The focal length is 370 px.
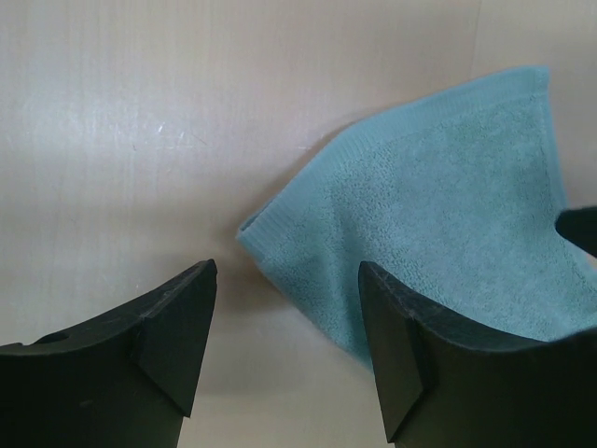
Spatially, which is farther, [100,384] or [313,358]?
[313,358]

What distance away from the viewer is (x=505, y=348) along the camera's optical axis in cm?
6.1

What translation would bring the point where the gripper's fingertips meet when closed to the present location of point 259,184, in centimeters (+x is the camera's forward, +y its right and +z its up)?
(2.0, -1.3, 3.7)

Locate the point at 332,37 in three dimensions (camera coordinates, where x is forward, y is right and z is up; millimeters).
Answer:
(169, 15, 89)

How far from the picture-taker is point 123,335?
0.076 meters

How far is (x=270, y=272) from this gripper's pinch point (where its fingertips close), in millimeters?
18

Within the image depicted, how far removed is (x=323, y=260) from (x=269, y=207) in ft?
0.118

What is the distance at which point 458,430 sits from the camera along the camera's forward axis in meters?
0.065

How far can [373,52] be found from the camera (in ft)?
0.571

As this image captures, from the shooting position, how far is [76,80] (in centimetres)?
14.8

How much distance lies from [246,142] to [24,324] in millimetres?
124

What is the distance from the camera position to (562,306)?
0.705 ft

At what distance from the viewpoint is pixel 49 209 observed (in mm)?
152

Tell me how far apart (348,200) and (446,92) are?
0.076 metres

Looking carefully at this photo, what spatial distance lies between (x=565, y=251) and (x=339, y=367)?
0.148 metres

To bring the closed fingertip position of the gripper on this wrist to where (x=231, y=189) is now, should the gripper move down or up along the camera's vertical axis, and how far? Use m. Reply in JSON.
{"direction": "up", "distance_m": 0.034}

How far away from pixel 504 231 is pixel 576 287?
0.064 m

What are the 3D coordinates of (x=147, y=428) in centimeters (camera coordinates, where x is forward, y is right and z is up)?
(8.6, -3.6, -4.7)

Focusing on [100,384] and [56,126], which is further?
[56,126]

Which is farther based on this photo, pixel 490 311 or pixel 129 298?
pixel 490 311

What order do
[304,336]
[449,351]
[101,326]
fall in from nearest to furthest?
[449,351] → [101,326] → [304,336]

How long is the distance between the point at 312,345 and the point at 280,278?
4.6cm

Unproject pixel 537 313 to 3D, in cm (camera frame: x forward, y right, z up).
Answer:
(21.1, 13.8, -4.9)

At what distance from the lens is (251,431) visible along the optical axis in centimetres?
18.7

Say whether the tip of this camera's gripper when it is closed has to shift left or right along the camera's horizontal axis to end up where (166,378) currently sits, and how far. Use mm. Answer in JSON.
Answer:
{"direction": "left", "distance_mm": 30}

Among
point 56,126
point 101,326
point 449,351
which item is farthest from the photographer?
point 56,126

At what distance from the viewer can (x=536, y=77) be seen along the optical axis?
0.195m
